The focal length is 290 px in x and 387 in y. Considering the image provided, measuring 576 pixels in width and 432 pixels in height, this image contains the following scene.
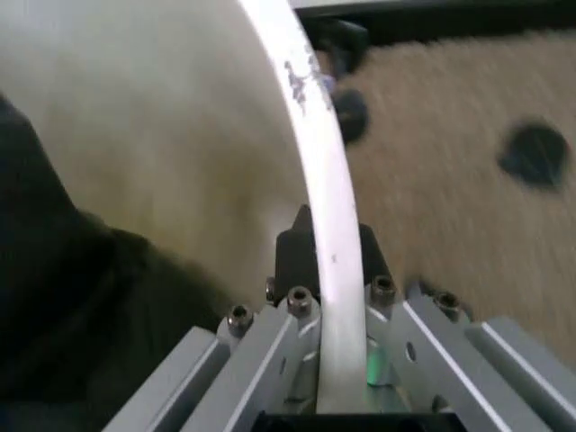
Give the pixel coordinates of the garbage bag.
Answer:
(54, 297)

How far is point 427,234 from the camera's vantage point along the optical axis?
31.6 cm

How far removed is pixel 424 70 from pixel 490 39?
79 mm

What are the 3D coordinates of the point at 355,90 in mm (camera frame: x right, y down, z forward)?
(94, -128, 383)

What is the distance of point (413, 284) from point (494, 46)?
0.802ft

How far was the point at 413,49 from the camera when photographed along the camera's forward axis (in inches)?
14.77

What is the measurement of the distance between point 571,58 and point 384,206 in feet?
0.785

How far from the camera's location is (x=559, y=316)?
270 mm

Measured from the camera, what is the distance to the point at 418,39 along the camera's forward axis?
367 millimetres

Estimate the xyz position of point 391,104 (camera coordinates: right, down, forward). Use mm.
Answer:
(133, -108, 364)

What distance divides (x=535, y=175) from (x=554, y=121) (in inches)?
2.07

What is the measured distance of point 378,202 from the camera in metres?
0.338

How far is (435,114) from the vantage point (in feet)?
1.136

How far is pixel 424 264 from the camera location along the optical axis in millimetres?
310

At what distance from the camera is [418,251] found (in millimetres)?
314
